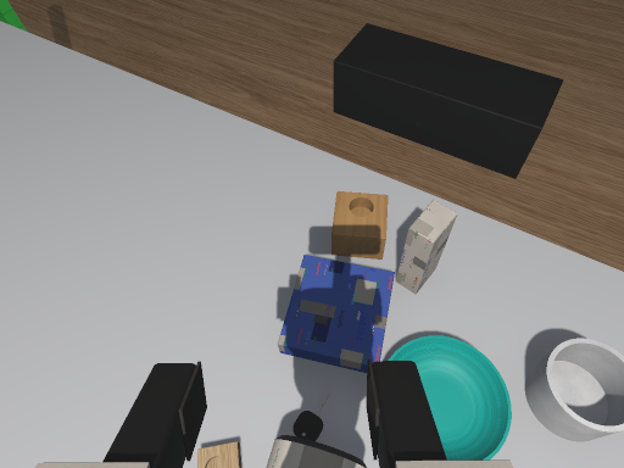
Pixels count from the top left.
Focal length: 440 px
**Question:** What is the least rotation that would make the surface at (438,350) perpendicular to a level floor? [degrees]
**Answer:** 42

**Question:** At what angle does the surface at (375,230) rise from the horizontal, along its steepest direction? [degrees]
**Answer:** 1

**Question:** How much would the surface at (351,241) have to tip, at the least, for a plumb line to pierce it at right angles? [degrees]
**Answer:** 89

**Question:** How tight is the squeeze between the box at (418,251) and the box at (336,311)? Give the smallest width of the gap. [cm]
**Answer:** 0.5

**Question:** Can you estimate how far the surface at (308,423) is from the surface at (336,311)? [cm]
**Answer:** 11.6

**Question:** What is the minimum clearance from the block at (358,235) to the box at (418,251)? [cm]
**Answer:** 2.9

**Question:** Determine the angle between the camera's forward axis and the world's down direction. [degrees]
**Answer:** 33

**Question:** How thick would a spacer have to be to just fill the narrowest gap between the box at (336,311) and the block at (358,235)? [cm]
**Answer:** 2.3

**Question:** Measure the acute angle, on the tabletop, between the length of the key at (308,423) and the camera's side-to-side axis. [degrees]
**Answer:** 58

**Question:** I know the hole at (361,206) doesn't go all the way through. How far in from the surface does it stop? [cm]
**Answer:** 1.9

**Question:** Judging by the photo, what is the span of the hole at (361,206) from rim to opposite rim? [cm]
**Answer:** 2.9

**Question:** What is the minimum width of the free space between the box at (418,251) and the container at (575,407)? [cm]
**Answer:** 13.9

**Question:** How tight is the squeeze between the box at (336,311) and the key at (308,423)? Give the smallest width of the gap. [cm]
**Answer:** 2.6

